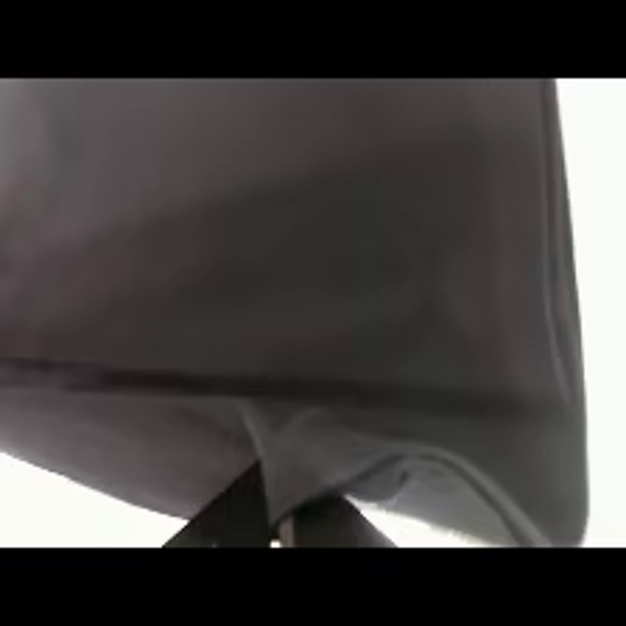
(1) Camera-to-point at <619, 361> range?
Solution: Somewhere near 18.3 centimeters.
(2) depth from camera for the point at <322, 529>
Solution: About 14.0 centimeters.
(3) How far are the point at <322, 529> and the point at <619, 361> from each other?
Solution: Straight line: 10.4 centimeters.
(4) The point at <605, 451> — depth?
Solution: I'd say 19.6 centimeters.
